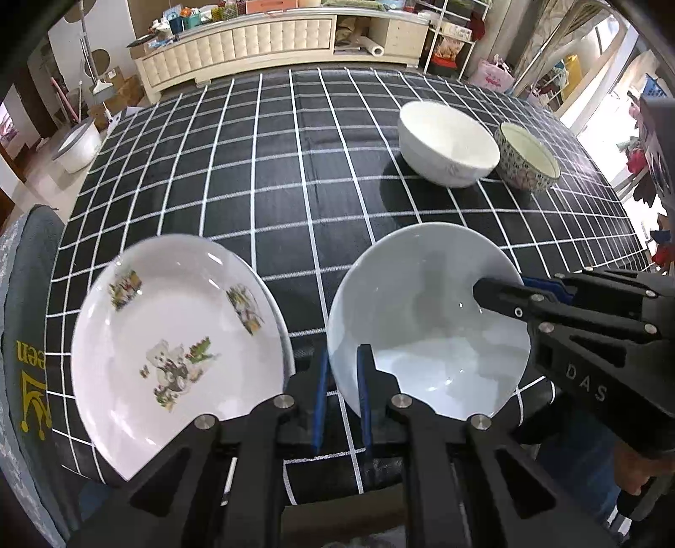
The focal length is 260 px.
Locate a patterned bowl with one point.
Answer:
(527, 158)

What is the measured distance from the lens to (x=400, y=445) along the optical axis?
0.212ft

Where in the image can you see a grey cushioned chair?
(25, 337)

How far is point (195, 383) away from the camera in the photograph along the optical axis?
14.1cm

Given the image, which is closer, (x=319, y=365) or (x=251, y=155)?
(x=319, y=365)

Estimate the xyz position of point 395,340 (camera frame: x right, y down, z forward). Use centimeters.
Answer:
(3.2, 3.5, 15.2)

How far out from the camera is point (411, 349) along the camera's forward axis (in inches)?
6.03

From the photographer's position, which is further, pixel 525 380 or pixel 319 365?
pixel 525 380

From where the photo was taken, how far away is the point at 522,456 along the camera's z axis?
4.6cm

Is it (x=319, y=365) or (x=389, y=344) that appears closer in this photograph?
(x=319, y=365)

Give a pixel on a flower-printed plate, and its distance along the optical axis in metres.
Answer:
[177,350], 0.148 metres

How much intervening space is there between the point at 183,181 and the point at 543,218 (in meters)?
0.438

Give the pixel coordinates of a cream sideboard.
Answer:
(270, 38)

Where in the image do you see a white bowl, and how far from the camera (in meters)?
[446, 143], 0.253 meters

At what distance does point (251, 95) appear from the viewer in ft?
0.966

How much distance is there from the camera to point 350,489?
0.464 feet

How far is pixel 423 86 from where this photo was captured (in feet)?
1.142

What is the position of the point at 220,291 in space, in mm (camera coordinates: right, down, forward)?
(-81, 6, 159)

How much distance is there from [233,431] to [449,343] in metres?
0.133

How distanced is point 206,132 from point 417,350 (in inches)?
13.37

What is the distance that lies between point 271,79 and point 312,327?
0.403m

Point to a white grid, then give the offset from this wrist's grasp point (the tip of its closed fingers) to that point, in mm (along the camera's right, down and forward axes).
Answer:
(252,168), offset (-91, -152, 107)

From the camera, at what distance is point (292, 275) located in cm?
19.9
